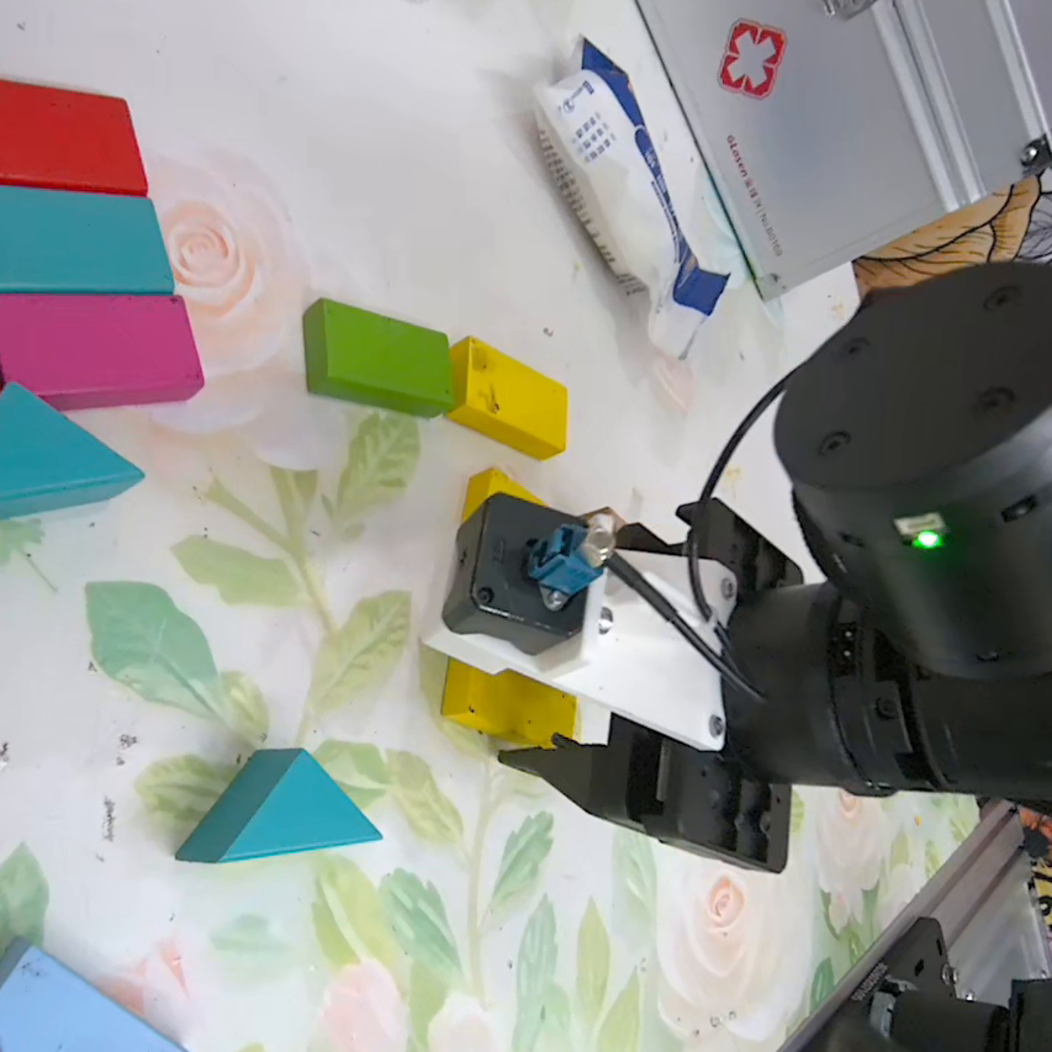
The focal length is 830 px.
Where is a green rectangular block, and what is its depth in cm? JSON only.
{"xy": [380, 361], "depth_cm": 31.4}
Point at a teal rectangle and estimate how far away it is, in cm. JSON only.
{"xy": [35, 238], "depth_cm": 23.9}
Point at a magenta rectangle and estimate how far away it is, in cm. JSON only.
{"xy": [93, 350], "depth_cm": 24.5}
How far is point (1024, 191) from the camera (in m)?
0.625
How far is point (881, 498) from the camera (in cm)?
16.1
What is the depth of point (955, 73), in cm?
42.8
